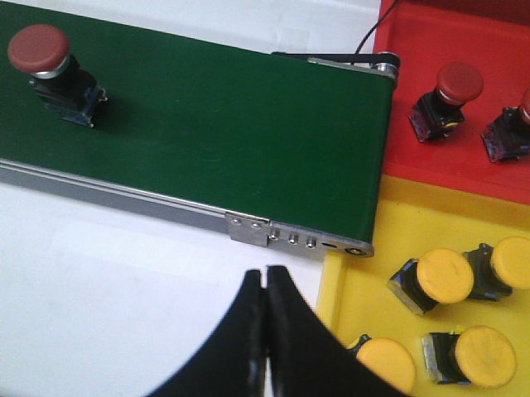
| L/R of the yellow tray @ x=352, y=311 w.r.t. gripper | right |
| EE-frame vertical error the yellow tray @ x=352, y=311 | down by 14.6 centimeters |
| gripper approach distance the yellow tray @ x=352, y=311 | 18.8 centimeters |
| end effector lateral offset to the red tray @ x=489, y=178 | right by 20.9 centimeters |
| forward fingertip travel left to the red tray @ x=489, y=178 | 27.0 centimeters |
